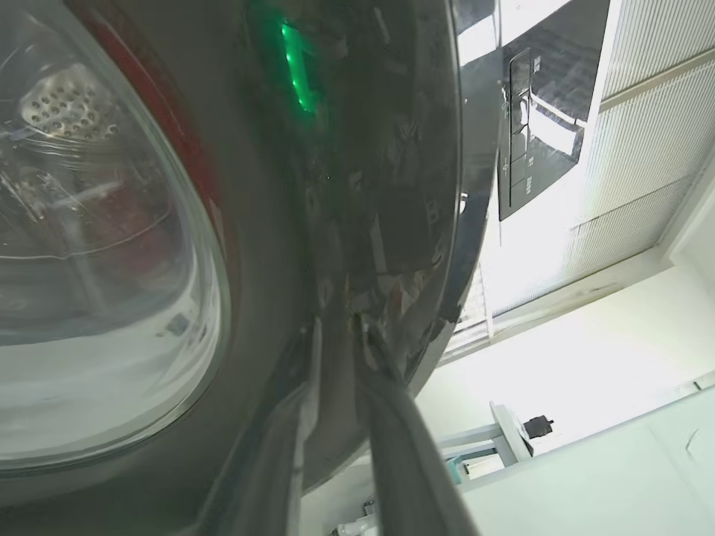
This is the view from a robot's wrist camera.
How far from point <669, 147> is point <692, 306> (m)? Approx. 0.98 m
How far from point <634, 494> is point <697, 29> (m)? Approx. 1.50 m
How far from point <614, 181> is point <557, 376> (m)? Approx. 1.10 m
